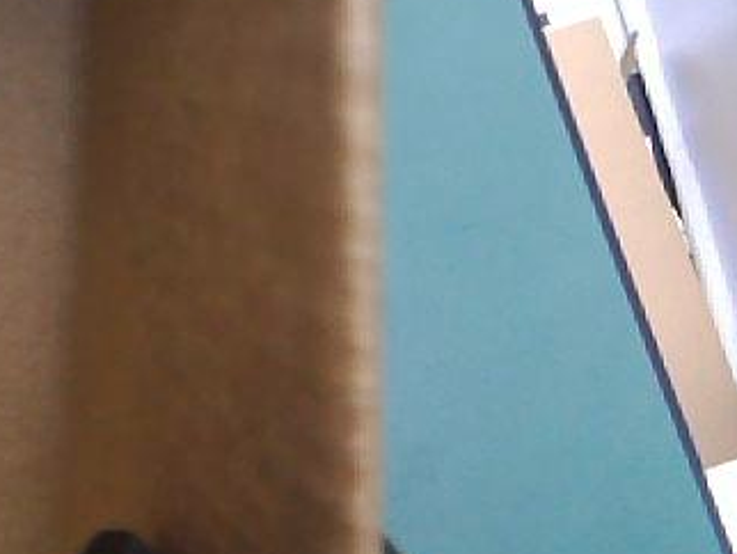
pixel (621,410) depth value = 26.5 cm
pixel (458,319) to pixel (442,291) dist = 0.7 cm
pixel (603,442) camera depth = 26.3 cm
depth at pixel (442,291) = 25.9 cm
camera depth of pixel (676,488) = 26.6 cm
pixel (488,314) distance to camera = 26.0 cm
